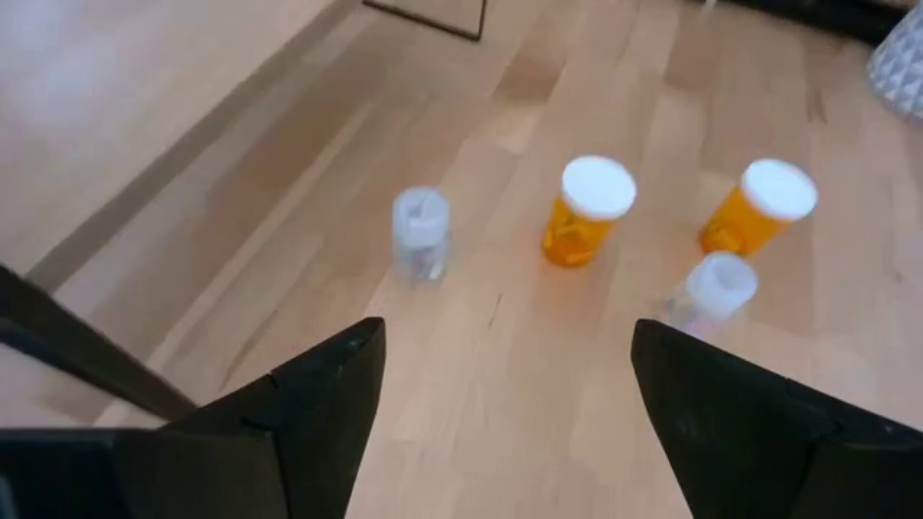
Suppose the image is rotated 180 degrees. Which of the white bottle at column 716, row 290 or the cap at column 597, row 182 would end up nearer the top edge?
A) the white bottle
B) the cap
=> A)
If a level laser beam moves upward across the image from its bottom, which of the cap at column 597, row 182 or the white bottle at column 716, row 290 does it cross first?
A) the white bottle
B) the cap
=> A)
